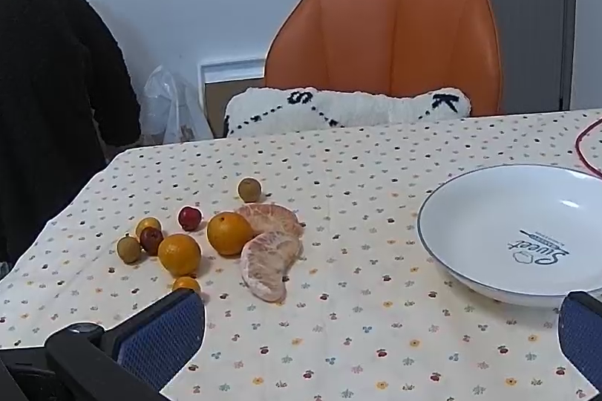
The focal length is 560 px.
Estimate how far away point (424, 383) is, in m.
0.362
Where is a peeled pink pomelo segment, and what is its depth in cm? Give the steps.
Pixel: (270, 255)
Edge pixels: (241, 255), (286, 271)
Span in pixels = √((286 − 241)² + (271 − 255)²) = 48 px
Physical span ≈ 4.2 cm
Distance from the camera = focal length × physical span ÷ span in pixels = 560 × 4.2 ÷ 48 = 49.0 cm
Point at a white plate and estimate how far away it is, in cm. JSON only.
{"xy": [521, 232], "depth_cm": 50.8}
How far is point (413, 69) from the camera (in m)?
1.046
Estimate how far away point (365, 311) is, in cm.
43.5
